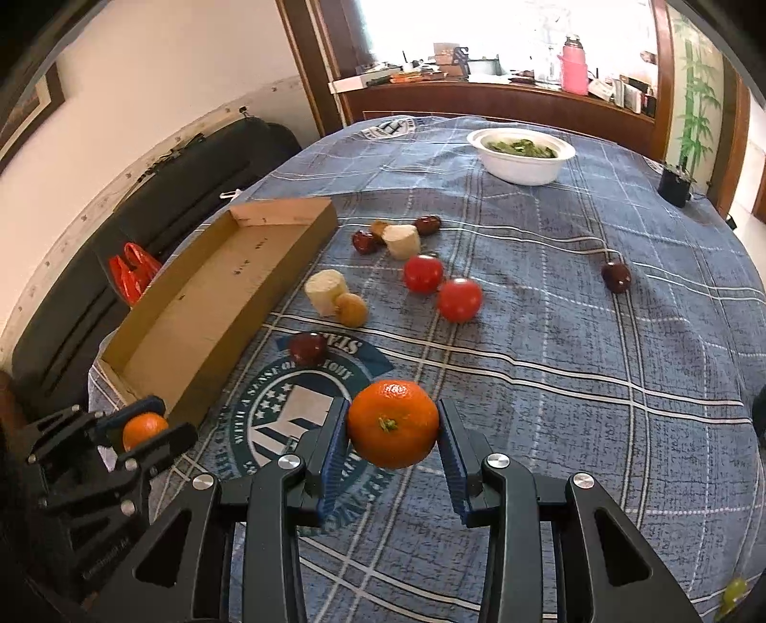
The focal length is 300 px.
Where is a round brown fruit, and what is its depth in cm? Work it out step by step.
Location: (307, 347)
Edge pixels: (308, 332), (308, 366)
Size in the image = 366 - 332 = 34 px
Physical size ~ 2.5 cm
Distance from the camera = focal length * physical size / size in the image = 300 * 2.5 / 34 = 22.1 cm
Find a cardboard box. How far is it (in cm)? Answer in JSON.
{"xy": [182, 340], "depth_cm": 26.5}
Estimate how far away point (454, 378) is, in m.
0.193
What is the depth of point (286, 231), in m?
0.354
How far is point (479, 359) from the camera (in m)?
0.196
